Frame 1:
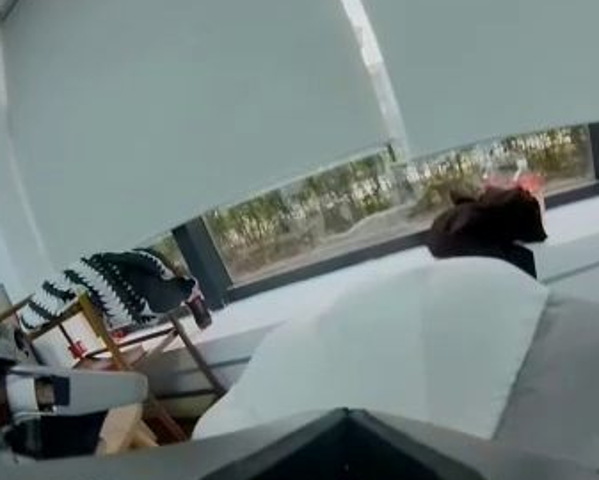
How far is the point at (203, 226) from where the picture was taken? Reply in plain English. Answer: The estimated depth of the point at (203, 226) from the camera is 110cm.
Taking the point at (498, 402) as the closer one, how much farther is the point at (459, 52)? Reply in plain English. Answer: Depth-wise, the point at (459, 52) exceeds the point at (498, 402) by 32cm.
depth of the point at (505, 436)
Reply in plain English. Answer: The z-distance from the camera to the point at (505, 436) is 27cm.
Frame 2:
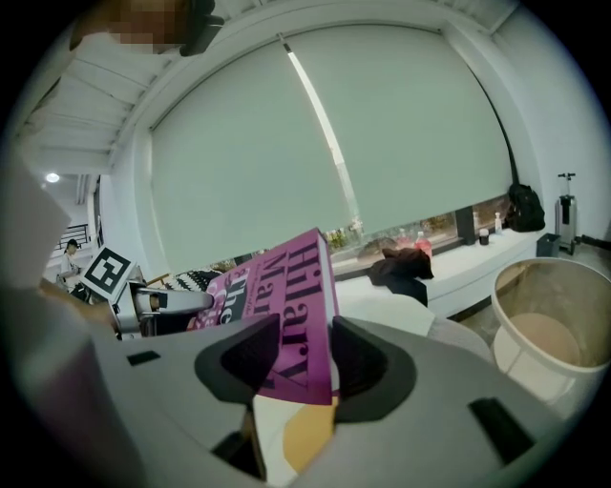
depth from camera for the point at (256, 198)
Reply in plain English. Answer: Measured from the camera, the point at (256, 198) is 86cm away.
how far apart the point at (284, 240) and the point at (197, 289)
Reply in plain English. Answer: Between the point at (284, 240) and the point at (197, 289), the distance is 55cm.
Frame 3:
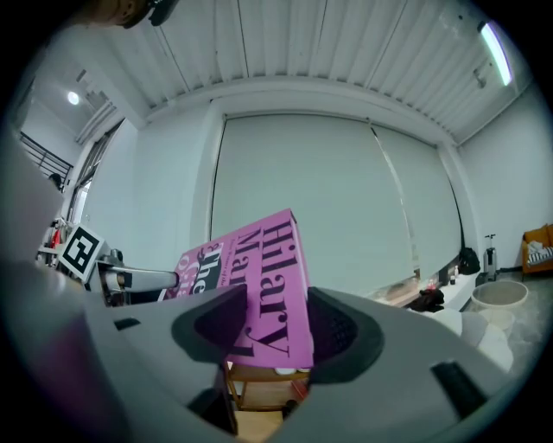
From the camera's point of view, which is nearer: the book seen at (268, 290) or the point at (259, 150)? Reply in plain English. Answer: Between the book seen at (268, 290) and the point at (259, 150), the one closer to the camera is the book seen at (268, 290).
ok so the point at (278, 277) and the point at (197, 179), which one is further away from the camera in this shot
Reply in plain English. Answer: From the camera's viewpoint, the farther of the point at (278, 277) and the point at (197, 179) is the point at (197, 179).
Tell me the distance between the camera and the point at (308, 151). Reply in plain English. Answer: In camera coordinates, the point at (308, 151) has a depth of 107cm.
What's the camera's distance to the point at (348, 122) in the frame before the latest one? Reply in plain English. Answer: Seen from the camera, the point at (348, 122) in the frame before the latest one lies at a depth of 68cm.
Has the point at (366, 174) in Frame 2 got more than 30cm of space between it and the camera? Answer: yes
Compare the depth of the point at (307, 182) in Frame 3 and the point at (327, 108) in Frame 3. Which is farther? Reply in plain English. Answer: In terms of distance to the camera, between the point at (307, 182) in Frame 3 and the point at (327, 108) in Frame 3 the larger belongs to the point at (327, 108) in Frame 3.
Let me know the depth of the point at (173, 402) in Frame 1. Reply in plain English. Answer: The point at (173, 402) in Frame 1 is at a depth of 98cm.
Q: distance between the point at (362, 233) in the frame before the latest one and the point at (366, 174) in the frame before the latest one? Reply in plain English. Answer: Measured point to point, the point at (362, 233) in the frame before the latest one and the point at (366, 174) in the frame before the latest one are 33cm apart.
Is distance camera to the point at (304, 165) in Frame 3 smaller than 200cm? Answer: yes
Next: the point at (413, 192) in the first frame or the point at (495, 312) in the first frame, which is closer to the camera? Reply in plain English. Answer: When the point at (413, 192) in the first frame and the point at (495, 312) in the first frame are compared by distance to the camera, the closer is the point at (495, 312) in the first frame.
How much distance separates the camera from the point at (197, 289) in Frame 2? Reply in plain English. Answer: The camera sees the point at (197, 289) in Frame 2 at a depth of 57cm.
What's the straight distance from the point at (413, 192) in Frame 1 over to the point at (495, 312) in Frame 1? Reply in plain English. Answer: A string stretched from the point at (413, 192) in Frame 1 to the point at (495, 312) in Frame 1 would measure 63cm.
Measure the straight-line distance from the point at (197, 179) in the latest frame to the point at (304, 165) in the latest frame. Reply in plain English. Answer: The distance from the point at (197, 179) in the latest frame to the point at (304, 165) in the latest frame is 84cm.
